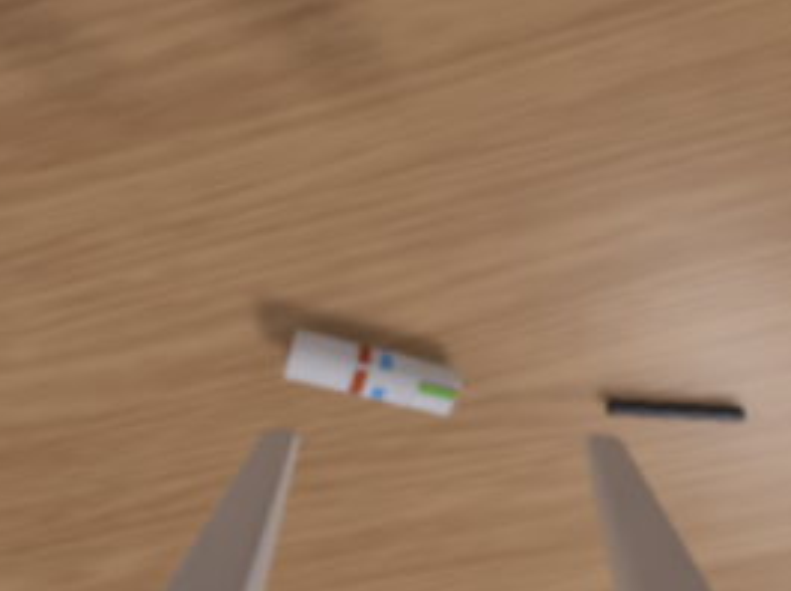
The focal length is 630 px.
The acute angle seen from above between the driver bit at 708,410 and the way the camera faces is 89 degrees.
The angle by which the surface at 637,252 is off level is 0 degrees.
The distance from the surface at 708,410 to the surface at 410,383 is 98 millimeters.
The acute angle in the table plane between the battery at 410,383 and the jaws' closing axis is 18 degrees.
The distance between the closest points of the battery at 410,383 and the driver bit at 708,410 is 51 millimeters.
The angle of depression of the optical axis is 58 degrees.
